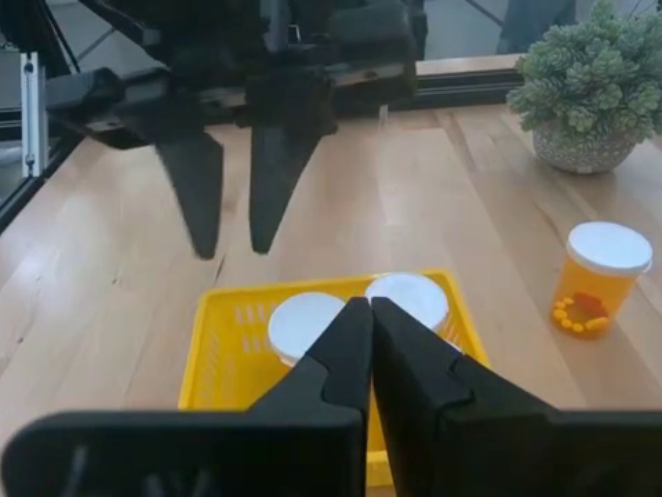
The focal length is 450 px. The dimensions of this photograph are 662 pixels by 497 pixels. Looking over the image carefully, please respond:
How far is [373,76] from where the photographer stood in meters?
0.21

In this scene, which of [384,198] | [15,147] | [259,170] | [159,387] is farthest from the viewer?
[15,147]

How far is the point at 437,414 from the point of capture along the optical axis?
0.06 m

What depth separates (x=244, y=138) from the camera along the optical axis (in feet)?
1.76

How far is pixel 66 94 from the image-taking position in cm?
22.3

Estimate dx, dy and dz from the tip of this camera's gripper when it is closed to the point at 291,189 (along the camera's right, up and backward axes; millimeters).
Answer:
(-29, 46, -102)

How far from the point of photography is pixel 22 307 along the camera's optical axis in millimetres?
343

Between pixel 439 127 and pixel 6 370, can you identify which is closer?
pixel 6 370

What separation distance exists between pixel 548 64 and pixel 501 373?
272mm

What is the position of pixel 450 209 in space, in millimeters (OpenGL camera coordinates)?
(109, 36, -406)

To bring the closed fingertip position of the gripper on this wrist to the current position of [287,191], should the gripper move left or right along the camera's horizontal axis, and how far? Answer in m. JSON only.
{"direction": "left", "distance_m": 0.031}

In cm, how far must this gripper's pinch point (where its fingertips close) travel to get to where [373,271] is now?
24.3

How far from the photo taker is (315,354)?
0.07m

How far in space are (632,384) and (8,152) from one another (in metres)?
0.71

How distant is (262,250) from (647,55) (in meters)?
0.36

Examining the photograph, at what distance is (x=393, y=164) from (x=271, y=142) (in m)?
0.29

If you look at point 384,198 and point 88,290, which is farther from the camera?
point 384,198

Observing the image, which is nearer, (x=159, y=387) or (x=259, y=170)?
(x=259, y=170)

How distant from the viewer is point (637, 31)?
0.35 m

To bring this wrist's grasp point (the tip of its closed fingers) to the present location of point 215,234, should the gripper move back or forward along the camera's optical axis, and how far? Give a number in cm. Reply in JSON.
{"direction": "forward", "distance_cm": 10.0}

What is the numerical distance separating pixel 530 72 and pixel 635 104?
0.09 metres

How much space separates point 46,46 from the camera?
0.51 metres

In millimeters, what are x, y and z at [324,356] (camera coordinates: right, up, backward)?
(-1, -18, -72)

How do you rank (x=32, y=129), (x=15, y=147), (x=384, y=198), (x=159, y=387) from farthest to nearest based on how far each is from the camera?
(x=15, y=147) > (x=32, y=129) > (x=384, y=198) > (x=159, y=387)

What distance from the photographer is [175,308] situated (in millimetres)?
332

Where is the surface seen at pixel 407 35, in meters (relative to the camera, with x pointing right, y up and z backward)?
(0.032, 0.090, -0.185)
